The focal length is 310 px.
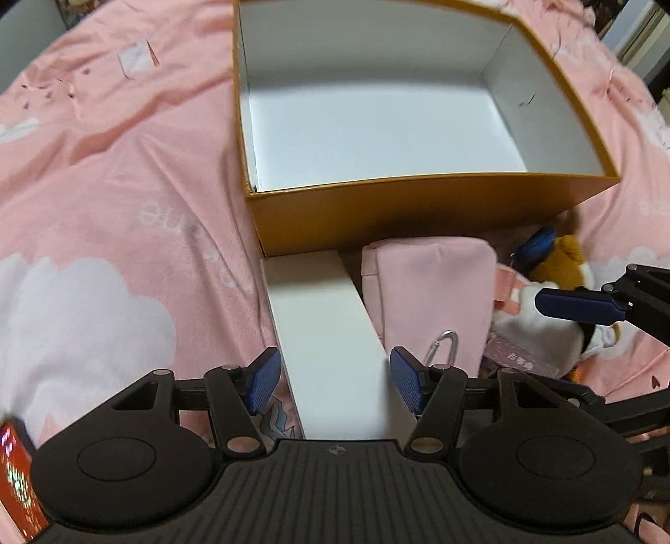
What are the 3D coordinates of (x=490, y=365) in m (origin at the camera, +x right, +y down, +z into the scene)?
(0.112, 0.062, 0.204)

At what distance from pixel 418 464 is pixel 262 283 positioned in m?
0.19

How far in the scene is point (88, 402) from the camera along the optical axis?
10.5 cm

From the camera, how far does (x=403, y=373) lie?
0.12 metres

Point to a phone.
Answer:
(16, 477)

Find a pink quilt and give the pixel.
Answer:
[104, 188]

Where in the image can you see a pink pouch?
(431,293)

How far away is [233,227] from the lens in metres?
0.23

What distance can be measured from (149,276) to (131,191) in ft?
0.24

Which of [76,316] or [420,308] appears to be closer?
[76,316]

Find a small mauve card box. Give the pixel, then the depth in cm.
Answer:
(523, 362), 18.2 cm

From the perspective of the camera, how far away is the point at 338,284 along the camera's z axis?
20.0cm

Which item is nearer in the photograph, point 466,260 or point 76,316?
point 76,316

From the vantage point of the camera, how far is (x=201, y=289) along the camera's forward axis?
17.9 centimetres

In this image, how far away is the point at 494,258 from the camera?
0.672ft

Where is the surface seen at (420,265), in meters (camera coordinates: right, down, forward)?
(0.054, -0.009, 0.198)

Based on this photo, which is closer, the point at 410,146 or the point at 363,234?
the point at 363,234

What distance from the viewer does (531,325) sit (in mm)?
192

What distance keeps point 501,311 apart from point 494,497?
0.628 ft

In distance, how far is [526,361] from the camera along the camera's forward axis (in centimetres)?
18.1

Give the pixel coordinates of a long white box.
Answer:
(327, 334)

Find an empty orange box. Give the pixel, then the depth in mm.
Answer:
(418, 201), 175 mm

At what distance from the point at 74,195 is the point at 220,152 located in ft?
0.43
